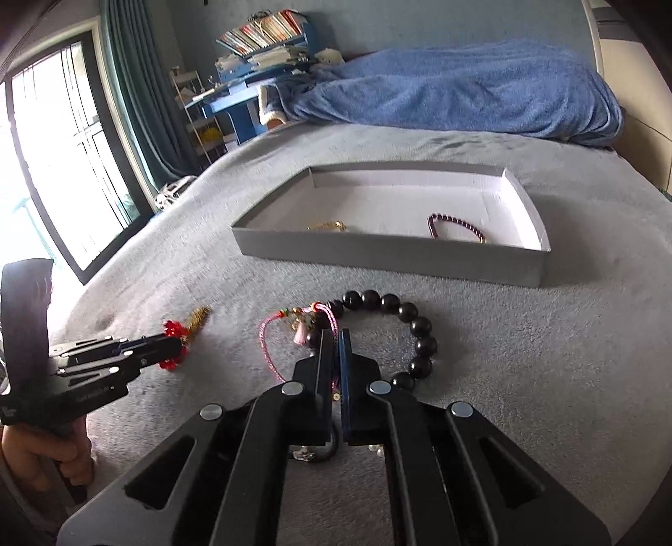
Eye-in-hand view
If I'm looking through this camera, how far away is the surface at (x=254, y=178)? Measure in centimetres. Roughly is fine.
Close to 51 cm.

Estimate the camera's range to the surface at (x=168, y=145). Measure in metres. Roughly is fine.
Roughly 1.49 m.

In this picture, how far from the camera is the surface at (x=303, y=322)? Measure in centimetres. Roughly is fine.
Looks like 18 cm.

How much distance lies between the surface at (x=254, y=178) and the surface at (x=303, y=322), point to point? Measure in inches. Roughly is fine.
Around 17 in.

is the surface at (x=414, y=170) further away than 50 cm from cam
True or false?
false

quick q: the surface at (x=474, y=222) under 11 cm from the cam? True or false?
false

